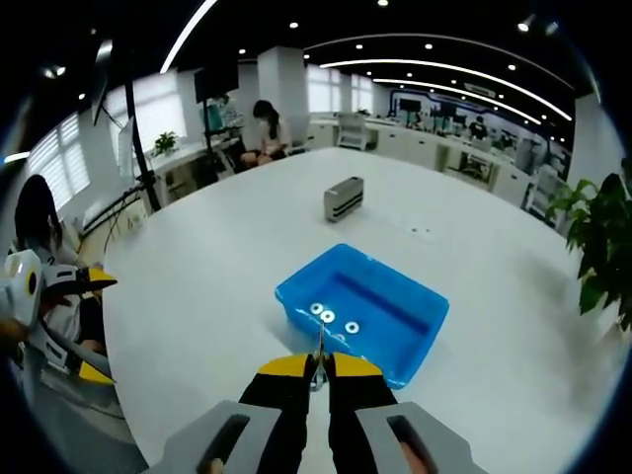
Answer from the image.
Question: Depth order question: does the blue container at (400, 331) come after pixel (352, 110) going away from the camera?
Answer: nope

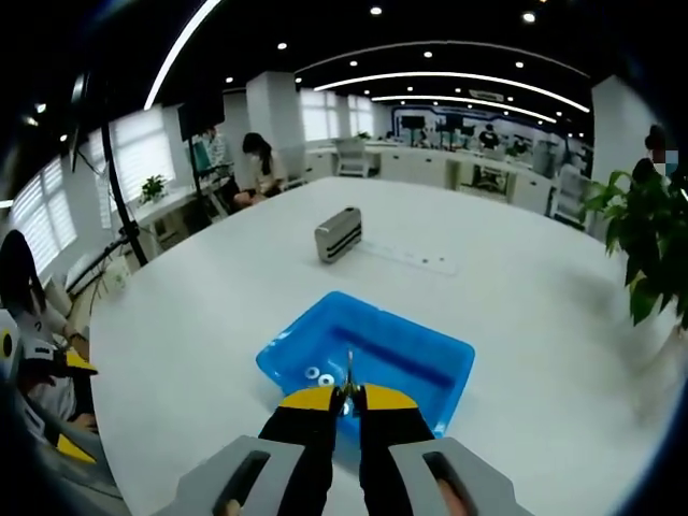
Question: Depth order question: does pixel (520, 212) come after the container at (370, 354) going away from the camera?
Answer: yep

